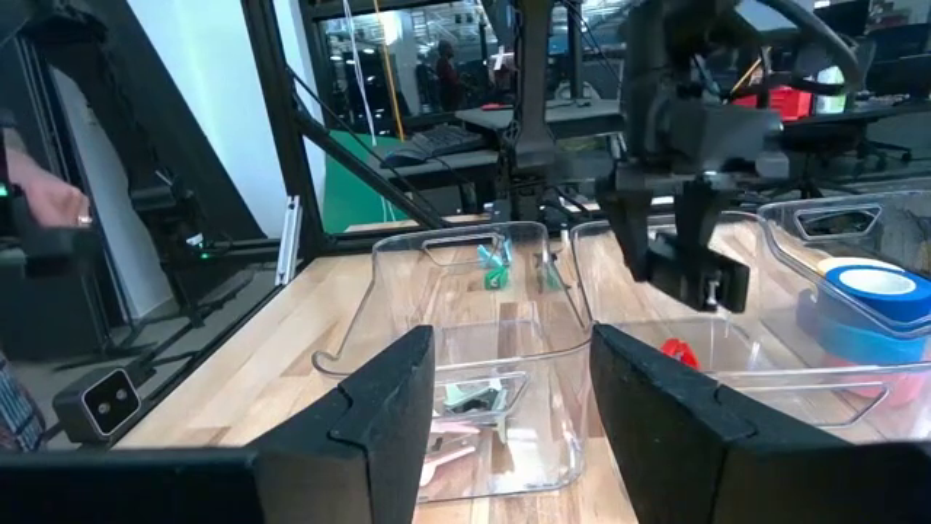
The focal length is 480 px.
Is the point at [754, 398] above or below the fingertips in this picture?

Below.

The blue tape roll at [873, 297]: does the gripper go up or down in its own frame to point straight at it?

Down.

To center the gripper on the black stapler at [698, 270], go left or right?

Right.

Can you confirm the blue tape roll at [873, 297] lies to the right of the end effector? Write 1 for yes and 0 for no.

1

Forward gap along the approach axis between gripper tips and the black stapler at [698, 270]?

Approx. 0.230 m.

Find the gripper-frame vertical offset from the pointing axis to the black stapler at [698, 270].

0.071 m down.

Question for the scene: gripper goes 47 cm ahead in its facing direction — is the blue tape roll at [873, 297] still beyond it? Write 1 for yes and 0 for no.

0

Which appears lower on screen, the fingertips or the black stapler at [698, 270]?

The fingertips.

